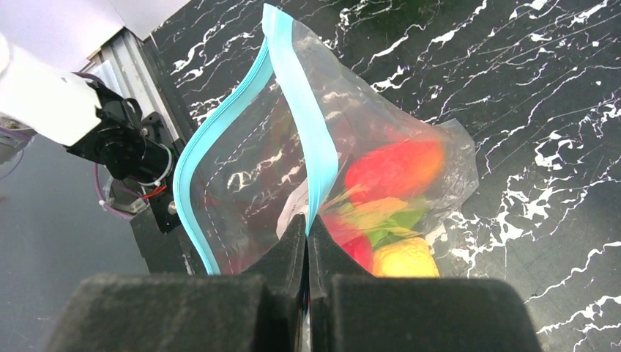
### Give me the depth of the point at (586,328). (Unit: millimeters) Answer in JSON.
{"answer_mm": 276}

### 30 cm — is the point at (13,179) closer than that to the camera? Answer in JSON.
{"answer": false}

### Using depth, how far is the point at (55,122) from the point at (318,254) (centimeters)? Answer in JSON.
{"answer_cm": 34.5}

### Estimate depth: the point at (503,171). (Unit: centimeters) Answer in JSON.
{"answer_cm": 33.5}

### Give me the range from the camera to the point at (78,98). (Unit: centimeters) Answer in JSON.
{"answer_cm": 32.2}

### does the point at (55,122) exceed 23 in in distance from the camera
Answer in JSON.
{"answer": false}

